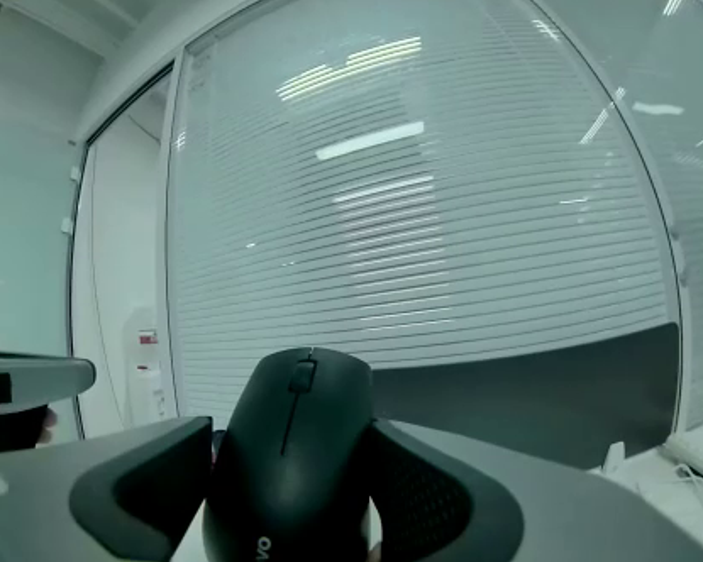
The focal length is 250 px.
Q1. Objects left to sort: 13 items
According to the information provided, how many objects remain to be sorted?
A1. There are 13 items left to sort.

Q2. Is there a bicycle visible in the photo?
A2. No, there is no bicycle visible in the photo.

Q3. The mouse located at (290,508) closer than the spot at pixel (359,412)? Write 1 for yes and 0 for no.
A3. 1

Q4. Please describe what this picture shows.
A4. A gripper holds a black computer mouse in front of a large glass partition with horizontal blinds in a brightly lit interior.

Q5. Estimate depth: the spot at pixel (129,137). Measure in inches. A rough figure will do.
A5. 58 in

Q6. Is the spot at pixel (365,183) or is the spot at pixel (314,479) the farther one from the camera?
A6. the spot at pixel (365,183)

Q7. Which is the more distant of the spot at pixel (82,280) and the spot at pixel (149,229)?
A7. the spot at pixel (149,229)

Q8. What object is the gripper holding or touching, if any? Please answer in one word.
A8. Mouse

